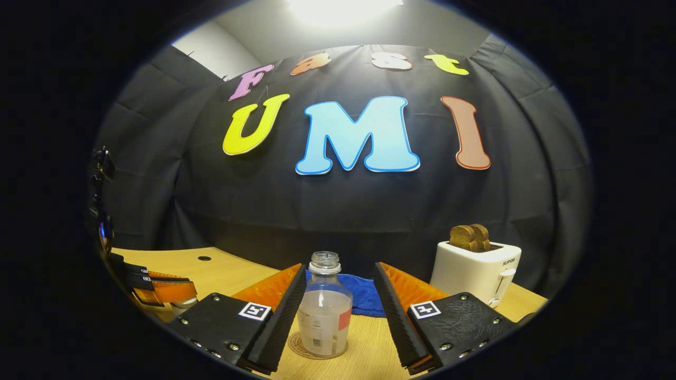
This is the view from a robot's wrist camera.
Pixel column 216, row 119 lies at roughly 65.8 centimetres from the camera.
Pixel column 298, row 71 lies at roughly 58.8 centimetres from the camera.
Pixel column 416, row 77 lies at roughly 43.5 centimetres from the camera.
